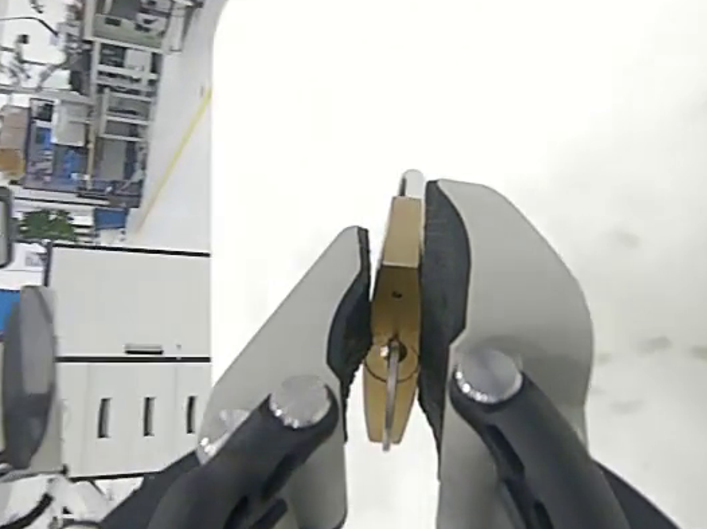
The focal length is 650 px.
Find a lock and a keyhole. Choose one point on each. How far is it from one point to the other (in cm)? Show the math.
Lock: pixel (387, 304), depth ≈ 11.4 cm
Keyhole: pixel (393, 360), depth ≈ 11.5 cm
Gap across the image ≈ 1.0 cm
Depth gap = 11.5 − 11.4 = 0.1 cm
Total distance = √(gap across the image² + depth gap²) = √(1.0² + 0.1²) = 1.0 cm
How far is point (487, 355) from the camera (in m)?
0.088
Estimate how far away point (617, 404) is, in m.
0.147
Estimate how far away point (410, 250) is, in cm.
11.3
